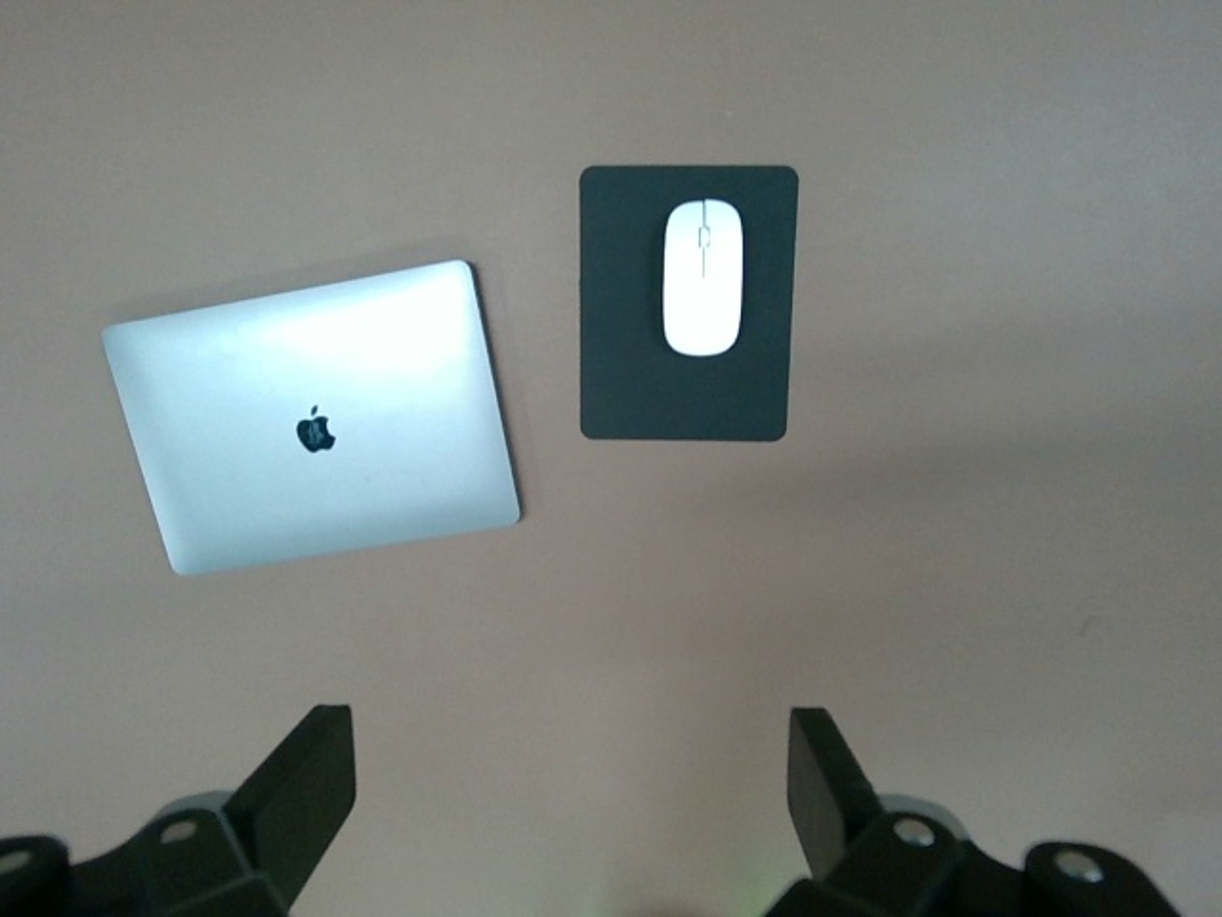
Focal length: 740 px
<question>To close the gap between the mouse and the silver laptop by moving only the silver laptop, which way should the arm slide it in the image, right or left?</question>
<answer>Right</answer>
<question>If the mouse were mistakenly moved to exactly where the silver laptop is, would it shift to the right or left?</question>
<answer>Left</answer>
<question>Placing ten identical items end to end, which would make the shorter row: ten of the silver laptop or the mouse?</question>
<answer>The mouse</answer>
<question>Pulling a blind down over this picture from the top, which disappears first: the mouse or the silver laptop?</question>
<answer>The mouse</answer>
<question>Would the silver laptop have a bigger row number than the mouse in an image array where row 0 is the top?</question>
<answer>Yes</answer>
<question>Is the arm more likely to bump nearby things while moving the mouse than while moving the silver laptop?</question>
<answer>No</answer>
